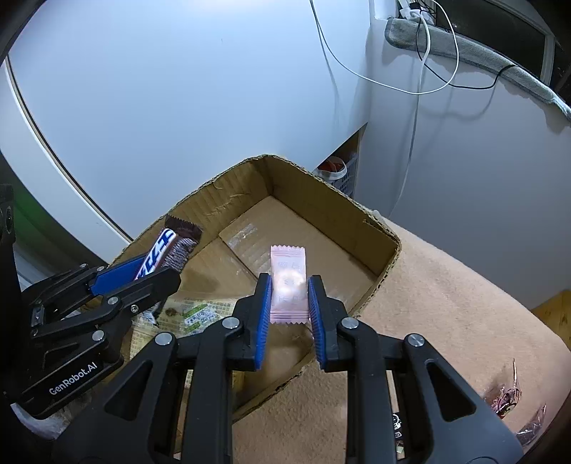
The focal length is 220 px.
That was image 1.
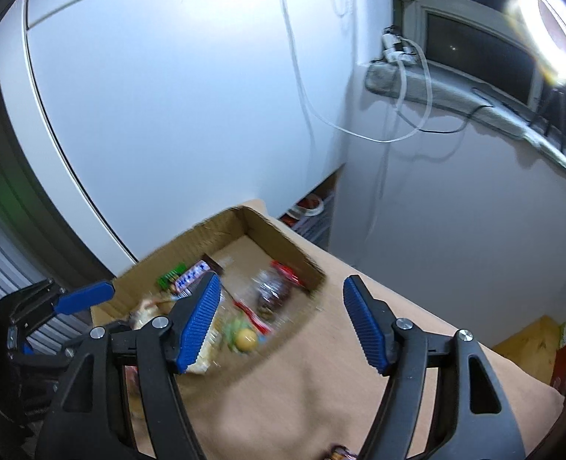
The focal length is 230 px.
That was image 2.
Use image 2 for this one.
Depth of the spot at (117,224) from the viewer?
Approx. 0.246 m.
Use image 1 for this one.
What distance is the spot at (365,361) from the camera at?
Approx. 0.056 m.
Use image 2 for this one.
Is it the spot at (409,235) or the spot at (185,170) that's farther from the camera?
The spot at (409,235).
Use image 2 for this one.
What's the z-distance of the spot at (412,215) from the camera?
Approx. 0.622 m.
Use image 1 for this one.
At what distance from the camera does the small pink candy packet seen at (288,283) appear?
Approx. 0.124 m.
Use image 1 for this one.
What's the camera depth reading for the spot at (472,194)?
Approx. 0.450 m.
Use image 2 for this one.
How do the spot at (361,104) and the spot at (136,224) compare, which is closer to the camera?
The spot at (136,224).
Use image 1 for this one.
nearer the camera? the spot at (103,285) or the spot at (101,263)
The spot at (103,285).
